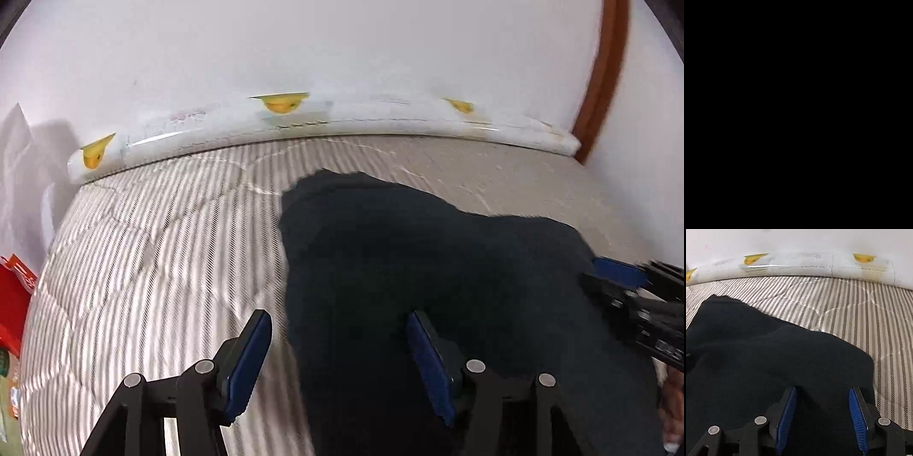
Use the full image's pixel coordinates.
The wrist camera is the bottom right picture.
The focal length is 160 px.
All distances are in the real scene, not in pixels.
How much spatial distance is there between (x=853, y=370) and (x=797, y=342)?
5.7cm

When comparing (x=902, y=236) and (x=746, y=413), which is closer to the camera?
(x=746, y=413)

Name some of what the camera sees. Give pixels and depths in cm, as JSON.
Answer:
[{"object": "white roll", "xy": [820, 264], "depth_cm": 28.7}]

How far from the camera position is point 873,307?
235mm

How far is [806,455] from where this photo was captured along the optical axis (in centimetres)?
9.3

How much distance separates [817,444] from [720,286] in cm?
39.0

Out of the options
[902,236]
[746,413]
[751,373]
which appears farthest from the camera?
[902,236]

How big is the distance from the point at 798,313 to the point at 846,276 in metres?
0.129

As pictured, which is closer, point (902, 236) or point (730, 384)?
point (730, 384)

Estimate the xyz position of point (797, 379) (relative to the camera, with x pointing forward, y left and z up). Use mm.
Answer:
(129, 2, -30)

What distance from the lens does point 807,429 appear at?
0.343ft

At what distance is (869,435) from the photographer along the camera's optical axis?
61mm

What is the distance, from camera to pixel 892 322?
0.209 m

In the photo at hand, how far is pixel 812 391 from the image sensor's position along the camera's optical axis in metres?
0.121

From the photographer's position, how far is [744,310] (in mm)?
192

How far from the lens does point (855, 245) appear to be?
0.281 meters

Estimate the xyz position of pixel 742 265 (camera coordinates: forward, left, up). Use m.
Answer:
(0.324, 0.137, 0.175)

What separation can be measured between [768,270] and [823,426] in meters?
0.308
